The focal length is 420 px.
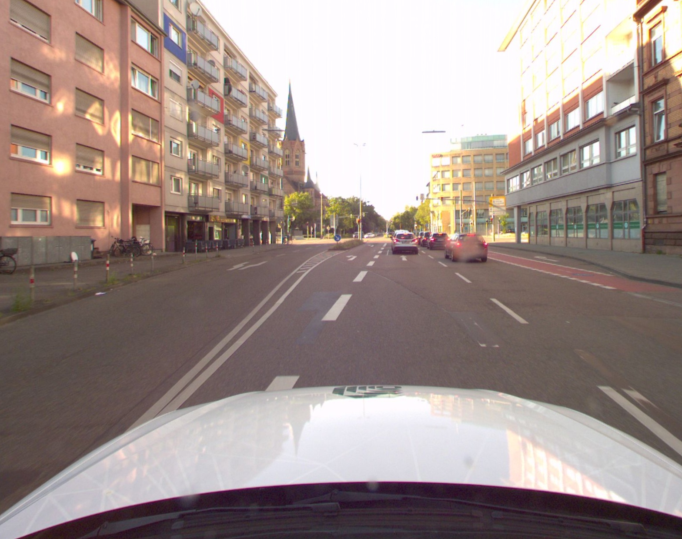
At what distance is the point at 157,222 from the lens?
96.5ft

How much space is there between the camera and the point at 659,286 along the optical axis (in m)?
11.0

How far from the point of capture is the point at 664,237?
66.8 ft

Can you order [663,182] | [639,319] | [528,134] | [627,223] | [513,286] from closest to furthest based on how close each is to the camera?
[639,319]
[513,286]
[663,182]
[627,223]
[528,134]

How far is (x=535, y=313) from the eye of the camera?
24.7 feet

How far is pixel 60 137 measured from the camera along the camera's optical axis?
2087 centimetres

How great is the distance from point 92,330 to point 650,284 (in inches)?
529

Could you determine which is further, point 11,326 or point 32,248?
point 32,248

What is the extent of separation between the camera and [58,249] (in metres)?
19.9

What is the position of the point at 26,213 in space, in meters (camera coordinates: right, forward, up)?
(-14.15, 19.62, 2.55)

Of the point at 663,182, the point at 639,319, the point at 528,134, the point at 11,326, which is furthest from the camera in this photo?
the point at 528,134

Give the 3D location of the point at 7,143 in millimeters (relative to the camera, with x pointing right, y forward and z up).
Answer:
(-14038, 18054, 5307)

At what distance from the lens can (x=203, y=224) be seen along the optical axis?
3728cm

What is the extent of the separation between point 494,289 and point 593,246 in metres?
22.2

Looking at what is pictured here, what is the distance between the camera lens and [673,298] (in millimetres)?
9084

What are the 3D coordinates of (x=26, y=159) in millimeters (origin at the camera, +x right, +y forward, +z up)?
(-14068, 19232, 4952)

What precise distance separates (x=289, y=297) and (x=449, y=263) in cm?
1114

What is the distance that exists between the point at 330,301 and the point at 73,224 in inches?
741

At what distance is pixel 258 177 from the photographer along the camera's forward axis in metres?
51.5

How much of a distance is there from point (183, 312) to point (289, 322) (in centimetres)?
283

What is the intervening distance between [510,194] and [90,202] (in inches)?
1554

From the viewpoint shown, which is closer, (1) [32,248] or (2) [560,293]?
(2) [560,293]

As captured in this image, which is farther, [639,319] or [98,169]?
[98,169]
